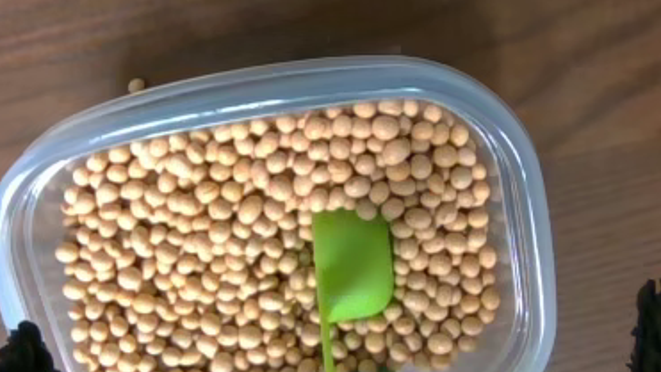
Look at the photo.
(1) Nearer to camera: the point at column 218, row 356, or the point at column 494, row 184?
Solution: The point at column 494, row 184.
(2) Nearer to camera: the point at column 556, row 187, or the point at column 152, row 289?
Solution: The point at column 152, row 289.
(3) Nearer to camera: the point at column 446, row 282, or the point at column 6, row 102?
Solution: The point at column 446, row 282.
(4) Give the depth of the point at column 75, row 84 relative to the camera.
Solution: 223 mm.
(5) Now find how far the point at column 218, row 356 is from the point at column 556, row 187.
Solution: 144 mm.
